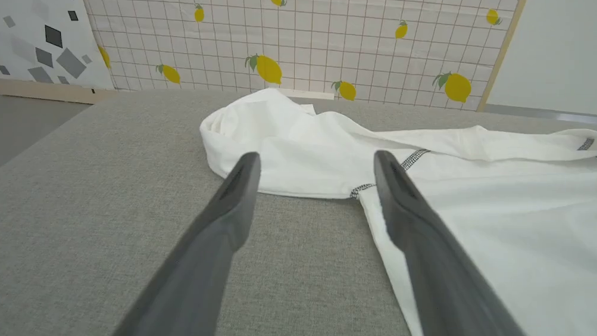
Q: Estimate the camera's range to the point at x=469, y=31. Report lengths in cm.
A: Around 75.4 cm.
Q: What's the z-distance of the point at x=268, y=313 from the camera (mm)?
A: Around 182 mm.
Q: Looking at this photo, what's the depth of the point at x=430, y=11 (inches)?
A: Around 29.1 in.
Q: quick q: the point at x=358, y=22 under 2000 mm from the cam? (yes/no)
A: Yes.
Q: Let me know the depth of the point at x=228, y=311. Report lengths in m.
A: Around 0.182 m.
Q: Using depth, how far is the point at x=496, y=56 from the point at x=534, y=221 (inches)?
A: Around 30.2 in.
